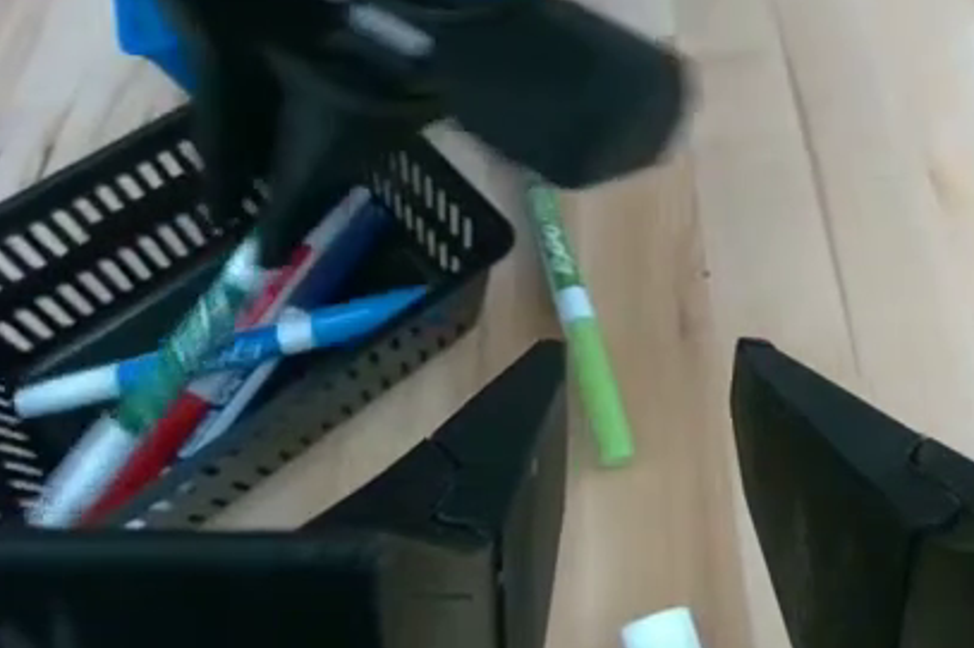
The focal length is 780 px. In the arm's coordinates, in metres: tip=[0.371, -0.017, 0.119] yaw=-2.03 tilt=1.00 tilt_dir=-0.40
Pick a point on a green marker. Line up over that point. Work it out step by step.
Green marker: pixel (570, 297)
Where the gripper would land: (660, 594)
Error right in the image ≈ -0.024 m
Error up in the image ≈ 0.087 m
Image right, in the arm's axes = (cos(yaw), sin(yaw)) = (cos(-2.03), sin(-2.03)) = (-0.443, -0.896)
Image up, in the arm's axes = (-sin(yaw), cos(yaw)) = (0.896, -0.443)
Move = error right × image right + error up × image up = -0.024 × (-0.443, -0.896) + 0.087 × (0.896, -0.443) = (0.089, -0.017) m
Goal = tip + move = (0.371, -0.017) + (0.089, -0.017) = (0.460, -0.034) m
Length of the move = √(0.089² + (-0.017)²) = 0.091 m
Lined up to begin with (within 0.02 m)? 0.091 ≥ 0.02, so no
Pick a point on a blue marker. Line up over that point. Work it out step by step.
Blue marker: pixel (326, 328)
Where the gripper would land: (660, 594)
Error right in the image ≈ -0.097 m
Error up in the image ≈ 0.069 m
Image right, in the arm's axes = (cos(yaw), sin(yaw)) = (cos(-2.03), sin(-2.03)) = (-0.443, -0.896)
Image up, in the arm's axes = (-sin(yaw), cos(yaw)) = (0.896, -0.443)
Move = error right × image right + error up × image up = -0.097 × (-0.443, -0.896) + 0.069 × (0.896, -0.443) = (0.105, 0.056) m
Goal = tip + move = (0.371, -0.017) + (0.105, 0.056) = (0.476, 0.039) m
Length of the move = √(0.105² + 0.056²) = 0.119 m
Lined up to begin with (within 0.02 m)? 0.119 ≥ 0.02, so no
